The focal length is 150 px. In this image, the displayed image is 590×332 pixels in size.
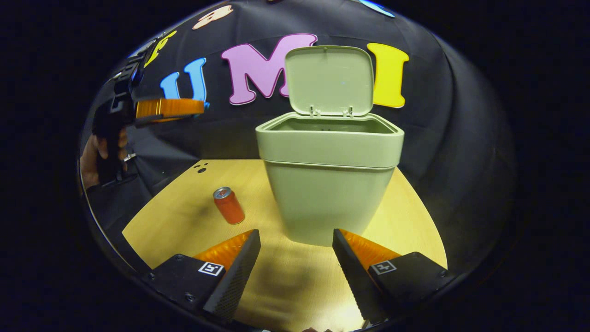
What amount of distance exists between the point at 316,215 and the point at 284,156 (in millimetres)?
120

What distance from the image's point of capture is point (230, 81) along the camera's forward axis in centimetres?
42.0

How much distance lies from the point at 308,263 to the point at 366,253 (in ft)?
0.73

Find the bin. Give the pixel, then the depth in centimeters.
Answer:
(329, 173), 17.1 centimeters

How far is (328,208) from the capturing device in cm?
20.7

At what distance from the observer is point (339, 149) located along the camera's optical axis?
5.86 inches

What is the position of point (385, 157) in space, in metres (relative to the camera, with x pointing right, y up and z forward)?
(0.099, 0.015, 0.140)

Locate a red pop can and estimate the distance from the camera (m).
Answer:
(228, 205), 0.336 m

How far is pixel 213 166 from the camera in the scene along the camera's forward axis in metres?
0.74

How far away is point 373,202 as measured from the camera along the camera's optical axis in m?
0.18

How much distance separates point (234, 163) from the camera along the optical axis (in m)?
0.74

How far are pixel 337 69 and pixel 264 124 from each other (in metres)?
0.22

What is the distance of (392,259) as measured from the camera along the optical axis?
0.209 feet

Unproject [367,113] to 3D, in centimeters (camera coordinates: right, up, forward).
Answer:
(15.9, 14.2, 27.8)

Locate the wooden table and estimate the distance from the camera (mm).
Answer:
(184, 216), 400 mm

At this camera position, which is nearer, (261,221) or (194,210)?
(261,221)

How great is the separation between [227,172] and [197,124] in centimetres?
31.3

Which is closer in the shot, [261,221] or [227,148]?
[261,221]

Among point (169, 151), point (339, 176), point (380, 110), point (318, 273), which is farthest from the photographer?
point (169, 151)

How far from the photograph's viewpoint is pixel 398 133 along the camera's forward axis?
0.14 meters
